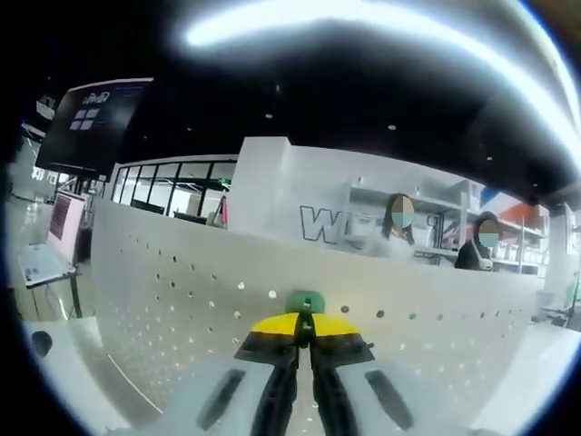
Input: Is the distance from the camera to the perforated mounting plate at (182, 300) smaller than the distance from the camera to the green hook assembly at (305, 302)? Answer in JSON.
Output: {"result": false}
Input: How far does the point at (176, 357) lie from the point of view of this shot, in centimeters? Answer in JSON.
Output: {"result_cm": 13.7}
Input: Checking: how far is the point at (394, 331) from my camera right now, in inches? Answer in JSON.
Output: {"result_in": 4.2}
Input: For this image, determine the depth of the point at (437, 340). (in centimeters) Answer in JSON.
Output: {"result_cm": 9.9}
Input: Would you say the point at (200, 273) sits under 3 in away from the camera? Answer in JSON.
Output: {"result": false}
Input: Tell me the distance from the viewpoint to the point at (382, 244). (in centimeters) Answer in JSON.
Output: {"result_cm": 149.0}
